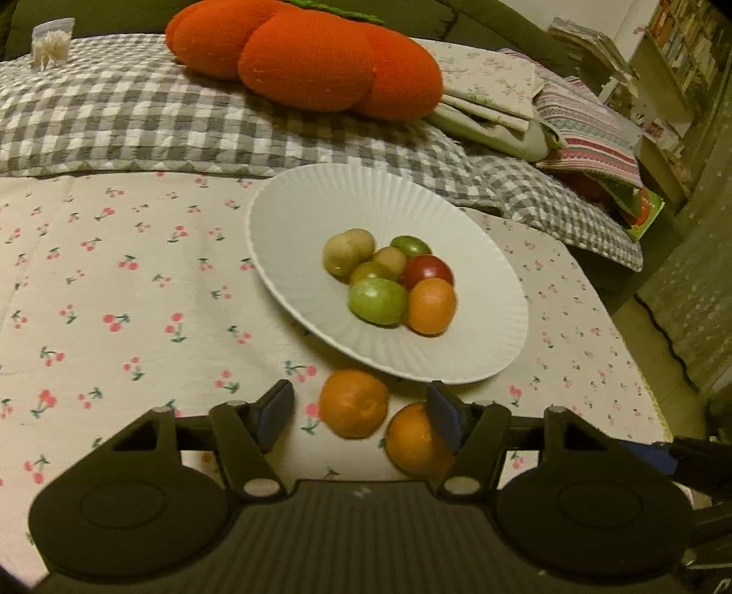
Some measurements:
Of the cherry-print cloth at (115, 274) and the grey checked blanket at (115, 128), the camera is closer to the cherry-print cloth.
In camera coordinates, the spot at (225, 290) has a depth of 203 mm.
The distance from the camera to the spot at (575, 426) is 77 mm.
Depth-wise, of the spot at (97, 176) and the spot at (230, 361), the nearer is the spot at (230, 361).
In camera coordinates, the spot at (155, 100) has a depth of 232 mm.
